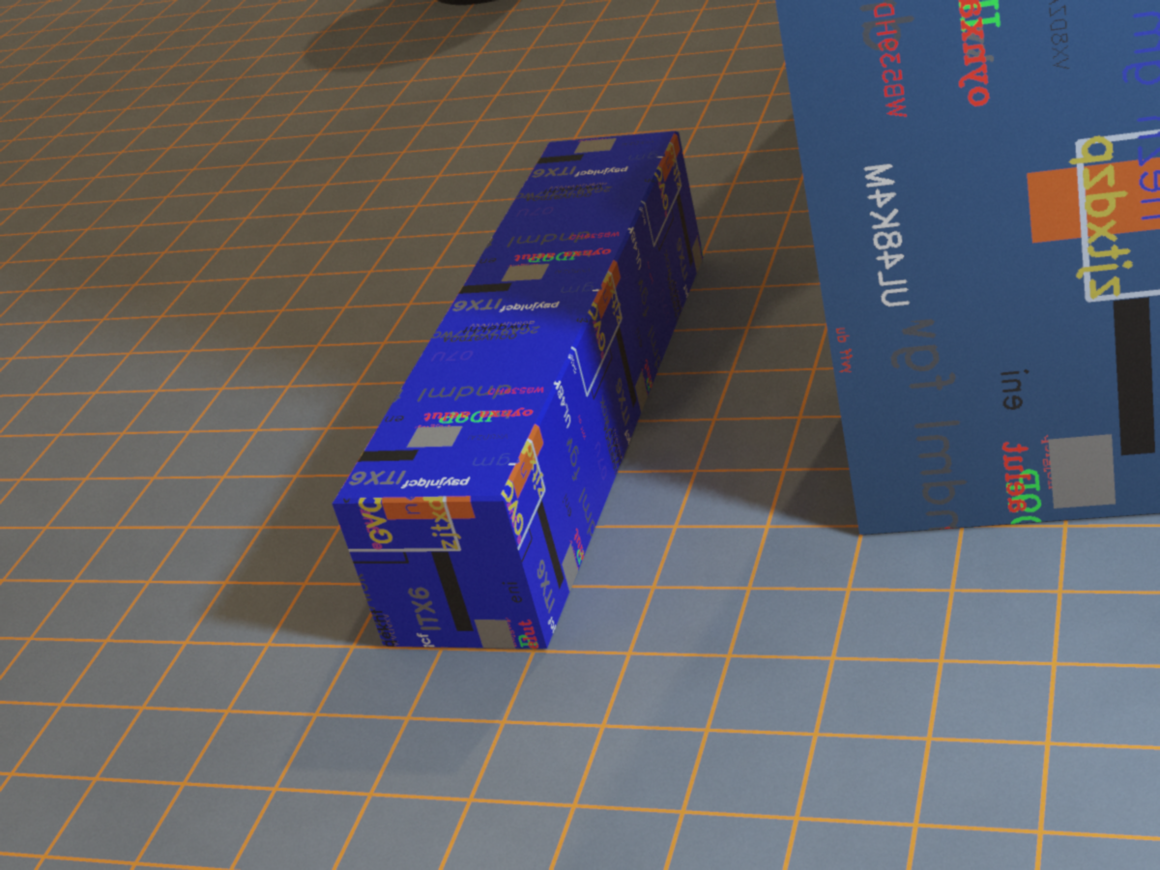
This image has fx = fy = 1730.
**Question:** Can you tell how much farther the camera is from pixel (375, 403) than from pixel (414, 477)? Roughly is fine. Answer in a sentence.
**Answer:** It's 11 centimeters deeper.

**Question:** Is the box seen at (525, 401) more distant from the camera than 22 centimeters?
**Answer:** yep

**Question:** As seen in the photo, which lies farther from the camera: pixel (902, 481) or pixel (706, 230)? Answer in a sentence.
**Answer:** Pixel (706, 230) is further away.

**Question:** Which object lies further away from the lens, pixel (604, 190) or pixel (1010, 150)? Tell me briefly.
**Answer:** Farther: pixel (604, 190)

**Question:** How far away does pixel (771, 212) sit from the point where this was shot? Roughly is fine. Tell me briefly.
**Answer:** Approximately 53 centimeters.

